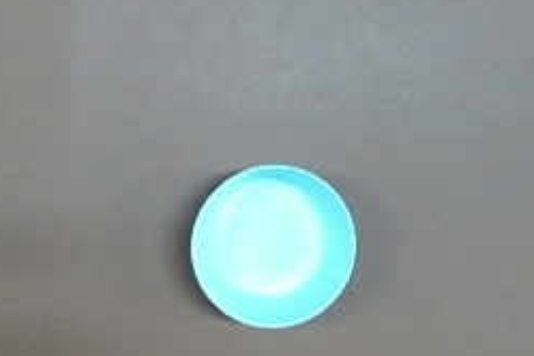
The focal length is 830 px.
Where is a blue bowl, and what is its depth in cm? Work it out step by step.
Location: (275, 245)
Edges: (191, 246), (354, 246)
Span in the image = 354 − 191 = 163 px
True span ≈ 12.1 cm
Distance from the camera = focal length × true span ÷ span in the image = 830 × 12.1 ÷ 163 = 61.6 cm
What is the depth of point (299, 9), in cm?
62.4
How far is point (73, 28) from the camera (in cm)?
62.8
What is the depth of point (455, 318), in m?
0.65
